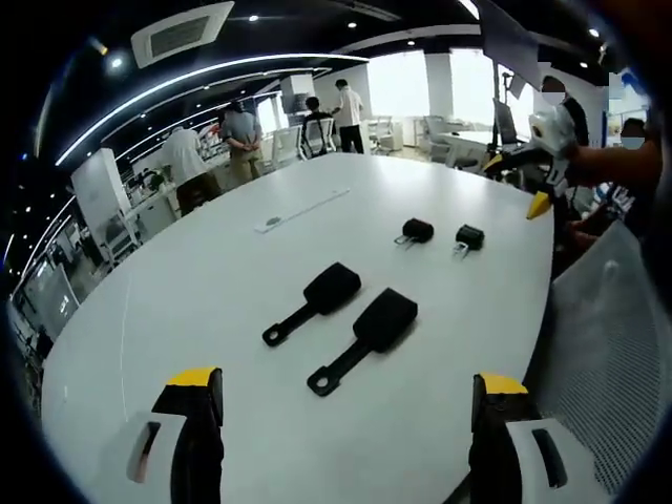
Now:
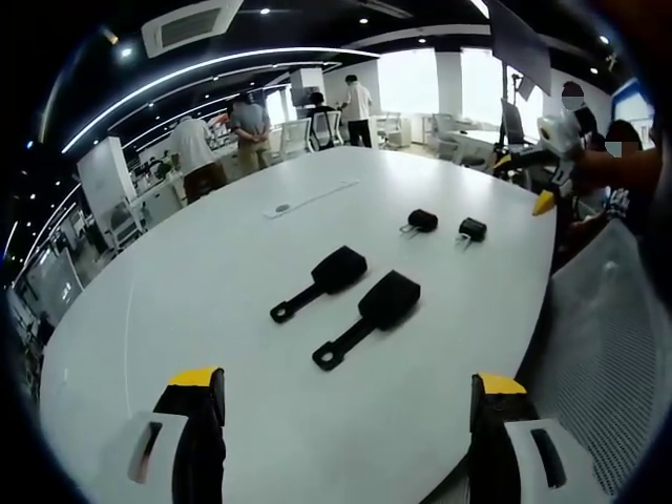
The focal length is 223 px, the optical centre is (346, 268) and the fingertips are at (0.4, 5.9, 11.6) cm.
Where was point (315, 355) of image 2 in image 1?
[310, 380]
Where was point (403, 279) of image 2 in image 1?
[399, 298]
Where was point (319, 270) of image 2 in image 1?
[311, 289]
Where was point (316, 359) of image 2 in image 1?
[311, 385]
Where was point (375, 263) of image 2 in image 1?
[369, 278]
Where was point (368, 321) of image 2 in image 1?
[363, 344]
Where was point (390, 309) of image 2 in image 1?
[385, 330]
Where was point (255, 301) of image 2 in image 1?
[248, 320]
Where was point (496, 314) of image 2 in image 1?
[496, 326]
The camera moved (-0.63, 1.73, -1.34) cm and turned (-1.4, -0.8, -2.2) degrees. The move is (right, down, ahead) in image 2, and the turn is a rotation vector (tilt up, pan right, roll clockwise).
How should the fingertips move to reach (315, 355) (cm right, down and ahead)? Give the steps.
Same point in image 1: (310, 380)
Lens distortion: too large to triangulate
Depth ≈ 24.6 cm
Right of the camera ≈ -3.7 cm
Down from the camera ≈ 10.2 cm
Offset = (right, down, depth) - fingertips = (-3.7, 10.2, 24.6) - (0.4, 5.9, 11.6) = (-4.1, 4.3, 13.0) cm
Would the fingertips close on that exact spot? no
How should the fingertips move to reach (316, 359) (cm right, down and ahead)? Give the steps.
Same point in image 1: (311, 385)
Lens distortion: too large to triangulate
Depth ≈ 24.1 cm
Right of the camera ≈ -3.5 cm
Down from the camera ≈ 10.6 cm
Offset = (right, down, depth) - fingertips = (-3.5, 10.6, 24.1) - (0.4, 5.9, 11.6) = (-3.9, 4.7, 12.5) cm
Would the fingertips close on that exact spot? no
